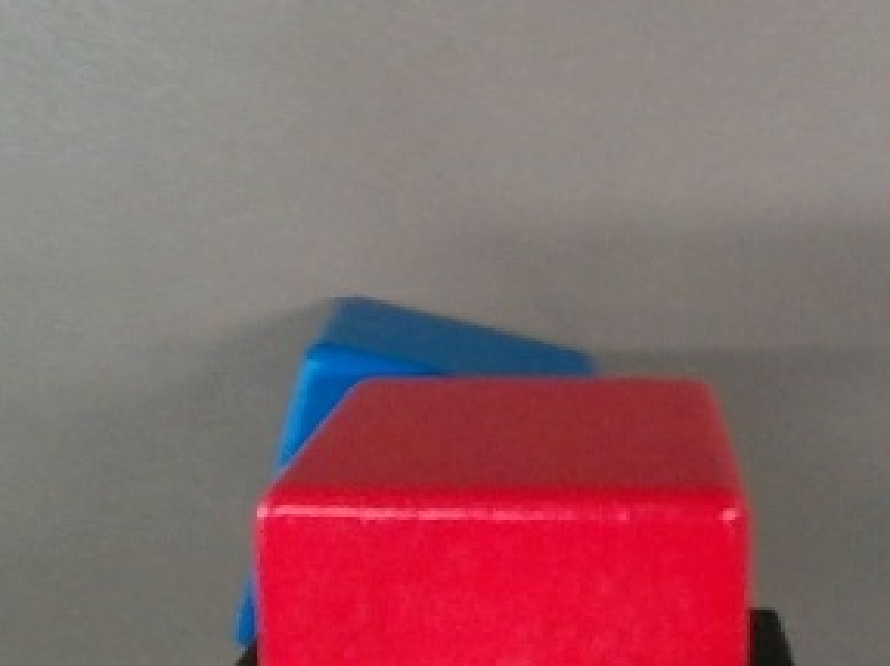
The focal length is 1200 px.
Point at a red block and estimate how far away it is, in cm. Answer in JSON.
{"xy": [503, 562], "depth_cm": 12.5}
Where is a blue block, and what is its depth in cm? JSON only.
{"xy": [373, 342], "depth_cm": 19.8}
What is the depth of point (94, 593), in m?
0.223
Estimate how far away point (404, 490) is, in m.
0.126
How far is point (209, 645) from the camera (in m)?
0.227
